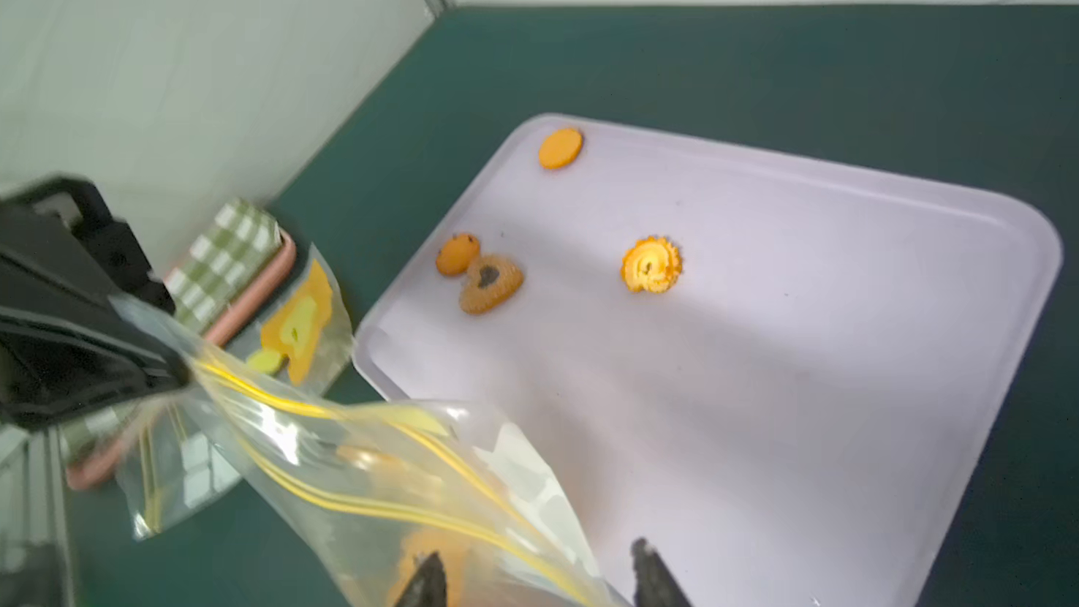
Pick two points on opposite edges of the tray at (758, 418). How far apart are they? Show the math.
Real size ≈ 38.4 cm
Opposite edges: (412, 258), (959, 498)
Apparent size = √((959 - 412)² + (498 - 258)²) = 597 px
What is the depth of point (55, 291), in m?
0.153
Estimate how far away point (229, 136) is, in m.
0.646
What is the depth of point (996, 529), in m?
0.193
